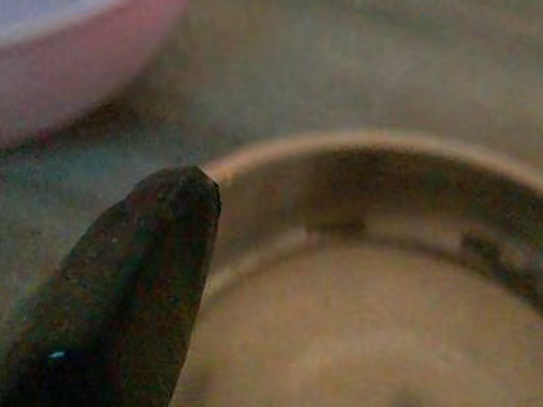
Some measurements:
(1) What is the distance between the camera and the round steel plate located at (442, 385)?
A) 13 cm
B) 7 cm
C) 2 cm
D) 4 cm
Solution: A
(2) Depth estimate for the surface at (152, 353), please.
A) 7 cm
B) 11 cm
Solution: A
(3) Could you estimate how far the surface at (231, 18) is from the camera?
A) 8 cm
B) 19 cm
C) 12 cm
D) 29 cm
Solution: B
(4) The surface at (162, 137) — depth?
A) 16 cm
B) 7 cm
C) 3 cm
Solution: A
(5) Figure out whether the surface at (465, 152) or the surface at (118, 396) is nearer the camera.
A) the surface at (118, 396)
B) the surface at (465, 152)
Solution: A
